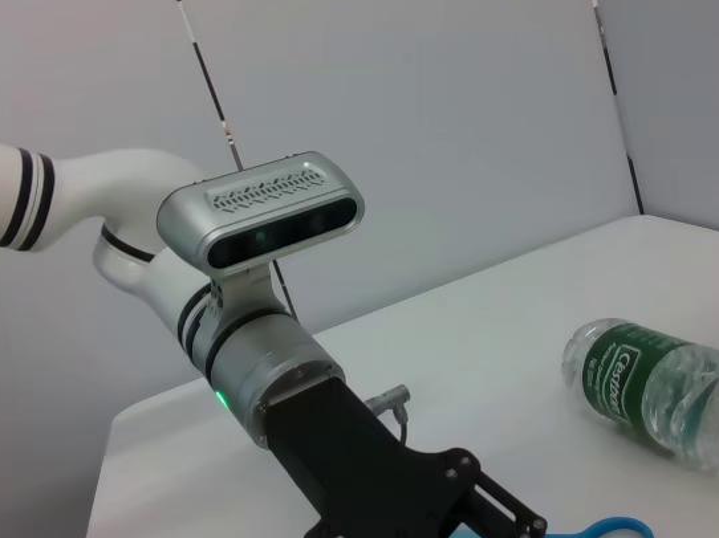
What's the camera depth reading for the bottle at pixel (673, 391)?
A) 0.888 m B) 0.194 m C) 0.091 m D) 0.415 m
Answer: D)
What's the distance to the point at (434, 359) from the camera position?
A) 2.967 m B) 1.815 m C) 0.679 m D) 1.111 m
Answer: C)
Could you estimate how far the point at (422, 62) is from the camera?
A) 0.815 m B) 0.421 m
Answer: A)
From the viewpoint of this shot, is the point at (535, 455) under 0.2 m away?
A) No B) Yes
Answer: A)
